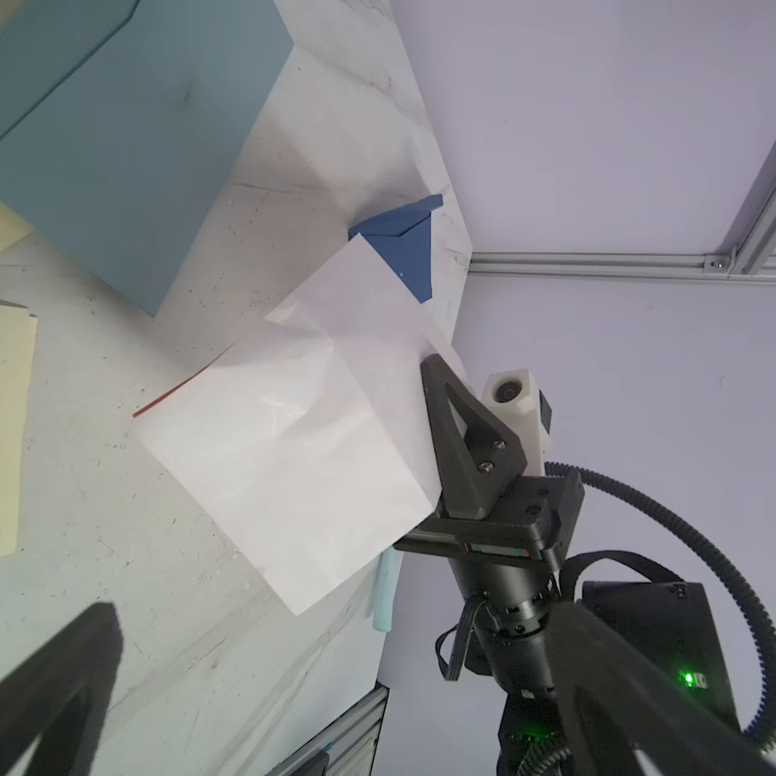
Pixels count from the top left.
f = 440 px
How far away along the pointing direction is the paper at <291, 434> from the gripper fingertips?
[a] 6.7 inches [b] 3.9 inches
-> b
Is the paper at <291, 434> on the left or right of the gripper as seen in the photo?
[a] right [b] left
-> b
